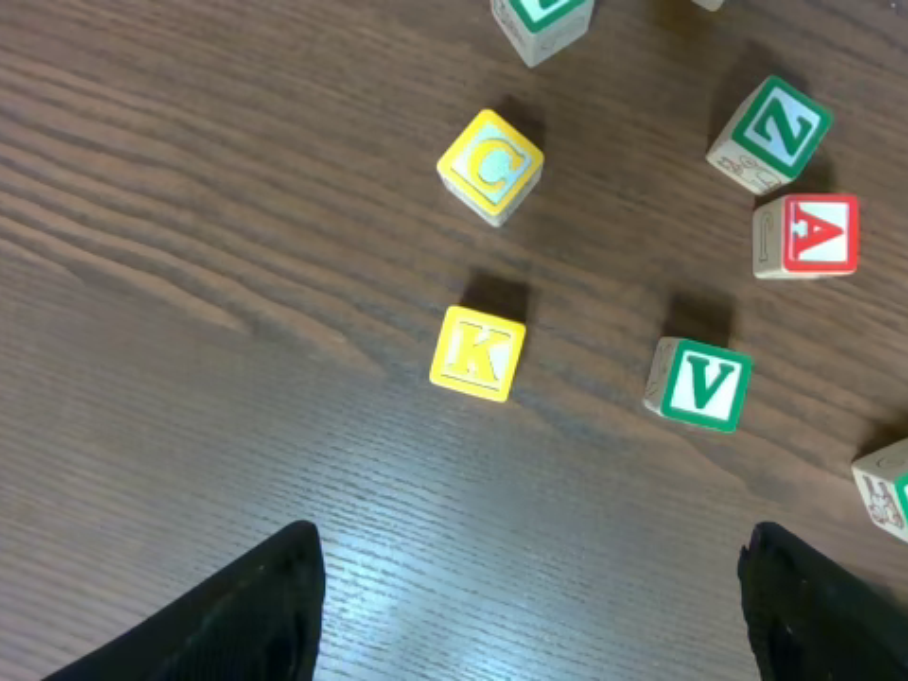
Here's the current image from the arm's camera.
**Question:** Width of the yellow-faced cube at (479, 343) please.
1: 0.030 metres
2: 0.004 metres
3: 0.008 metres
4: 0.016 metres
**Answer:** 1

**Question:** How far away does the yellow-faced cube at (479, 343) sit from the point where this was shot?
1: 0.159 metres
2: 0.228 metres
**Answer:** 2

